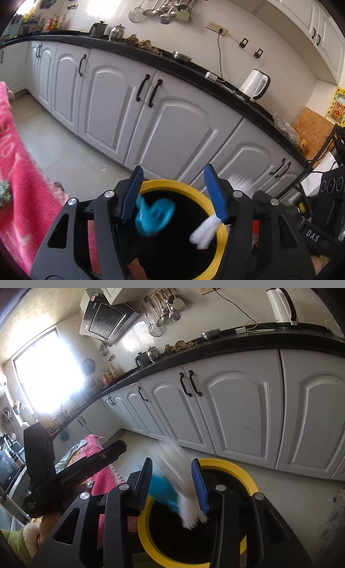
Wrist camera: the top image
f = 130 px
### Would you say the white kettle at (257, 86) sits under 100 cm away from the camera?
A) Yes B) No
A)

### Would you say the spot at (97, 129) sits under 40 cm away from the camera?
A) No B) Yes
A)

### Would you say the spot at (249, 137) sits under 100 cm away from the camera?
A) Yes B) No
A)

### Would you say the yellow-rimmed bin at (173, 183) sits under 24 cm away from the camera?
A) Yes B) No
B)

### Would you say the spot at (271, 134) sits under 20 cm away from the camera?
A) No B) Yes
A)

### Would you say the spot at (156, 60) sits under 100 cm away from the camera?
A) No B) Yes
B)

